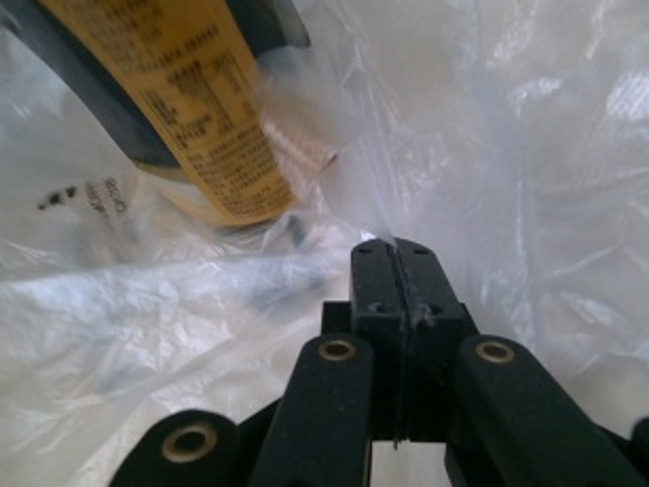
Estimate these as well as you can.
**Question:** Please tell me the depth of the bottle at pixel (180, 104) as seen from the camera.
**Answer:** The camera is 93 millimetres from the bottle at pixel (180, 104).

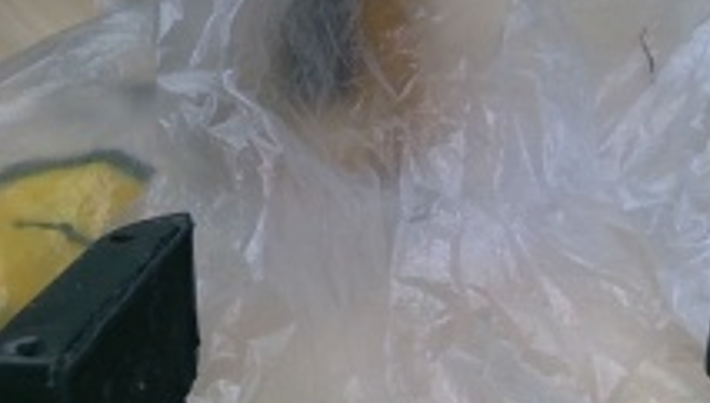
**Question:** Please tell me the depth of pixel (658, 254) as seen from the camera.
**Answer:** The camera is 225 millimetres from pixel (658, 254).

